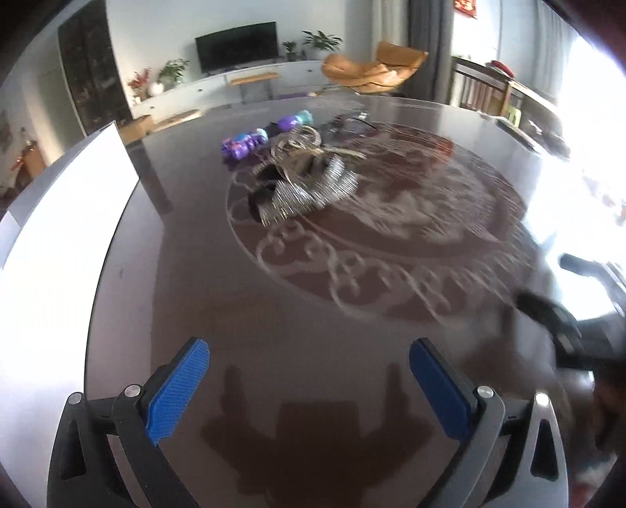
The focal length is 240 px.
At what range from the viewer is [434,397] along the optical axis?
3.12 inches

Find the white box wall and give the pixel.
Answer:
(70, 218)

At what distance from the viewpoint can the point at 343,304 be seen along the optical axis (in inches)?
5.68

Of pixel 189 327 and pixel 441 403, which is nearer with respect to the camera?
pixel 441 403

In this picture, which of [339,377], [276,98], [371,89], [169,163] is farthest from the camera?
[276,98]

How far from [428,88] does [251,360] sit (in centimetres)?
286.5

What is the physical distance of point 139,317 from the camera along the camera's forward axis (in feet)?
0.46

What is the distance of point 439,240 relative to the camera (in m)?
0.17

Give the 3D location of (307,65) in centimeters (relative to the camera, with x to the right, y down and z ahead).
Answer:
(-0.6, -220.7, 190.6)

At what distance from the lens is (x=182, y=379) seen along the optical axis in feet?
0.28

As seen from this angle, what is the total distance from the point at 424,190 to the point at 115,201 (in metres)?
0.35

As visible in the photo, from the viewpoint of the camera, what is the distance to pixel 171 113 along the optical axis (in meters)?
1.96

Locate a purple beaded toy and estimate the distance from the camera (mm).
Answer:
(245, 144), 250 mm

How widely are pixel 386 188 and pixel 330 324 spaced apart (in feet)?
0.48

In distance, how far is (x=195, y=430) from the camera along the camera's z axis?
3.92 inches

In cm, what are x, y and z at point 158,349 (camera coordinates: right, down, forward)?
(-9.6, 5.1, 12.7)

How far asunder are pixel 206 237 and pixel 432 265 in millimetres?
175

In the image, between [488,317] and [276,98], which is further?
[276,98]

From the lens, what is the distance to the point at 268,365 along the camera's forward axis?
12.4 cm
